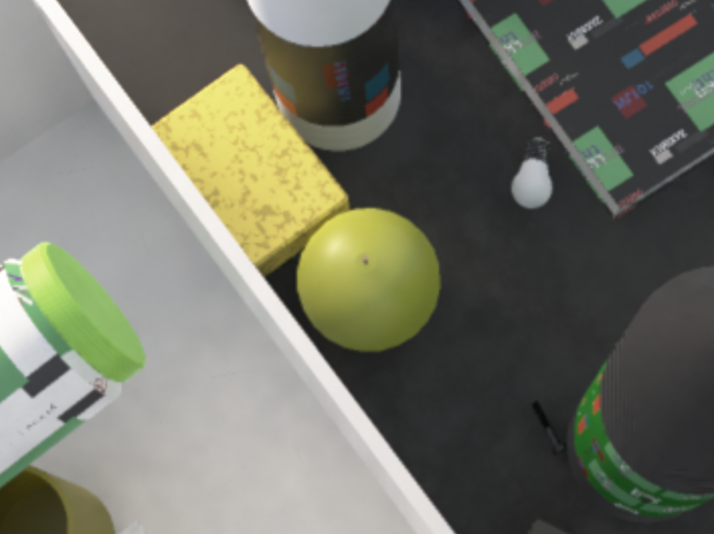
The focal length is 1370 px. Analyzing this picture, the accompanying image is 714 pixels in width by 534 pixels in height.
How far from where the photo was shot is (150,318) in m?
0.809

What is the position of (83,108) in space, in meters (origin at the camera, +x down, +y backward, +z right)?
(-0.096, -0.846, -0.166)

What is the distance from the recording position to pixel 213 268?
81.5 cm

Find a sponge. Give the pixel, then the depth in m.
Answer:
(251, 168), 0.796 m

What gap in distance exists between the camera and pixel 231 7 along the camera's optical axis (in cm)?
86.2

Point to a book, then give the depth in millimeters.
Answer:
(615, 47), 816 millimeters

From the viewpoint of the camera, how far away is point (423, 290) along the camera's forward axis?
0.747 m

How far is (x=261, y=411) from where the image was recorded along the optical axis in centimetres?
79.1

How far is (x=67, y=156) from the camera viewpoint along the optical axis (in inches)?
33.02

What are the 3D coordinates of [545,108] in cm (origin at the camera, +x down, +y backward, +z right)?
(-9.5, -81.9, 11.3)

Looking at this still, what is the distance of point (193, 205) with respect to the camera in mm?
650

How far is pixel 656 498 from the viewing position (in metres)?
0.652
